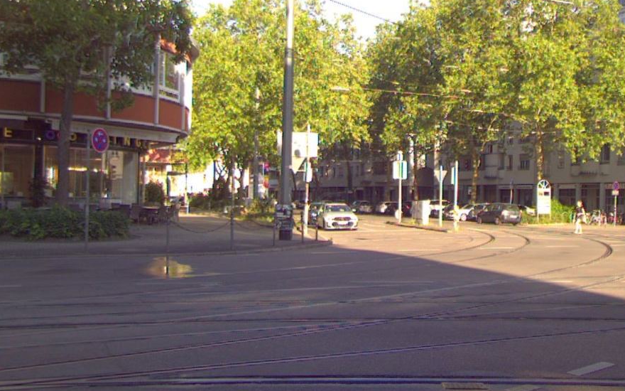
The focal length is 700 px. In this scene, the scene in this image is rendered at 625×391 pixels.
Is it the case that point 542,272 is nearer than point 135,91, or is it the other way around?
point 542,272

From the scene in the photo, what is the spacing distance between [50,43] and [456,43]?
134ft

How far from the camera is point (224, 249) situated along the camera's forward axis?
19.6 meters

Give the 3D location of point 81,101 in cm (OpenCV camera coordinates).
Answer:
(-863, -340, 2712)

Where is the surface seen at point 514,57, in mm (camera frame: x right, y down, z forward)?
(16338, -10716, 55137)

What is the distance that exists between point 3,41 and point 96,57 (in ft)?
11.3

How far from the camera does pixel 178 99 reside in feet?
104

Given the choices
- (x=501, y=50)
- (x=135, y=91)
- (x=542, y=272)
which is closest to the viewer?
(x=542, y=272)

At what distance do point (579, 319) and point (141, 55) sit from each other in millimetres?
19853

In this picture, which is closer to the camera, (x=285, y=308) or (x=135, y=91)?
(x=285, y=308)

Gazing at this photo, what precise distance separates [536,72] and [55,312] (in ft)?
137

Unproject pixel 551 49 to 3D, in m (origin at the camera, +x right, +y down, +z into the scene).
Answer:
(15.48, -9.07, 44.03)

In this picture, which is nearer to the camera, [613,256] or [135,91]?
[613,256]

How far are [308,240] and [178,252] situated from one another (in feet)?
21.0

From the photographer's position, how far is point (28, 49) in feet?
75.5

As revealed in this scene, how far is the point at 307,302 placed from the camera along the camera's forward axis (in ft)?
30.6

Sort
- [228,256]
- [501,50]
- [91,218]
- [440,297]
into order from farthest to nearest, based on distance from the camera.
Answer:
1. [501,50]
2. [91,218]
3. [228,256]
4. [440,297]

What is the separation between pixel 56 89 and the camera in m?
26.6

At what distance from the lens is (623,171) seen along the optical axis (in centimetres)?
5977

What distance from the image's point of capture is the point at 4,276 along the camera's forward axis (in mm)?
11817

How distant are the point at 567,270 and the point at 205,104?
125 ft

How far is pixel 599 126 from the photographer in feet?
171

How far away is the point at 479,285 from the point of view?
1136 cm
